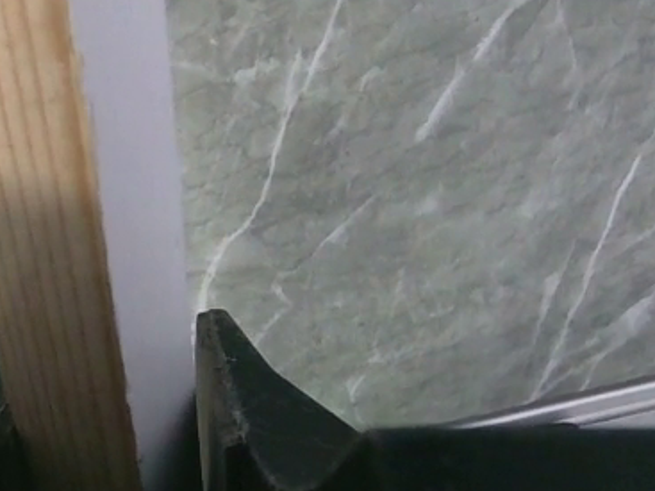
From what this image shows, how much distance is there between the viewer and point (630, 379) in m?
0.35

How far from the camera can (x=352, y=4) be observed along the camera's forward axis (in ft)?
0.72

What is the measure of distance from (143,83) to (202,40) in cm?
14.2

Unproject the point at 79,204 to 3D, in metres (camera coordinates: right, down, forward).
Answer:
(-0.023, -0.004, 0.070)

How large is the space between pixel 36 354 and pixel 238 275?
185 millimetres

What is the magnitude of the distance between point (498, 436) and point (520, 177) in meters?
0.24

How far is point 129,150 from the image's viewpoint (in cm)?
7.5

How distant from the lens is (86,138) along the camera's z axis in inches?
2.62

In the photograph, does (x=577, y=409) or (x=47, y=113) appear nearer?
(x=47, y=113)

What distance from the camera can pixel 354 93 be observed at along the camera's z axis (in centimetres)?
23.6

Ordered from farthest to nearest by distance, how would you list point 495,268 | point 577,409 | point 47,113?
point 577,409, point 495,268, point 47,113

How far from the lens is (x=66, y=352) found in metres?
0.08

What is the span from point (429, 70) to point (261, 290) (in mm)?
91

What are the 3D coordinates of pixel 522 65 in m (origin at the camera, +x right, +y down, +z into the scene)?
(0.056, -0.054, 0.247)

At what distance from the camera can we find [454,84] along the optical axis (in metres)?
0.24

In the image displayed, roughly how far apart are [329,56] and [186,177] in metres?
0.06

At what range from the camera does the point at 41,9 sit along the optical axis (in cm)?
6.0

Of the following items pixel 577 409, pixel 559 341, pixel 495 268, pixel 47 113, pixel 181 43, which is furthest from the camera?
pixel 577 409

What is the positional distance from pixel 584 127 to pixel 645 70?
0.02 meters

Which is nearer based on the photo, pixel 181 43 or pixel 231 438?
pixel 231 438

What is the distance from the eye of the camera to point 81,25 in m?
0.06

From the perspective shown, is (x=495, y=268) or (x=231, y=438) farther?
(x=495, y=268)

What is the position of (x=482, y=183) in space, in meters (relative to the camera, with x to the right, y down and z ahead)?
(0.049, -0.021, 0.269)
